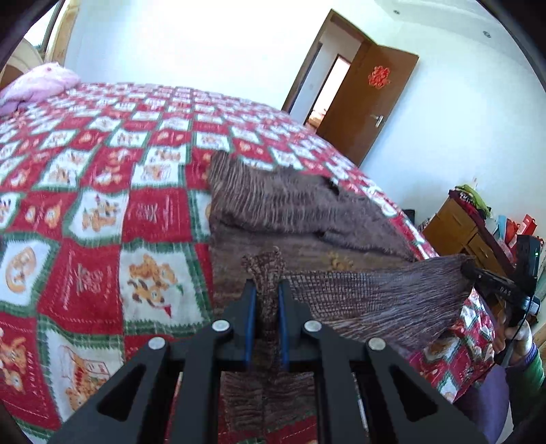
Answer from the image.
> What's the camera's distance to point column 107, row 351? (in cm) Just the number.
10.3
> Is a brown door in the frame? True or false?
true
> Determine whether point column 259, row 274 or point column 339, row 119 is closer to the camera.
point column 259, row 274
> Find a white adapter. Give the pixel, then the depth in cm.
not in frame
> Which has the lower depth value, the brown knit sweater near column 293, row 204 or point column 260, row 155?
brown knit sweater near column 293, row 204
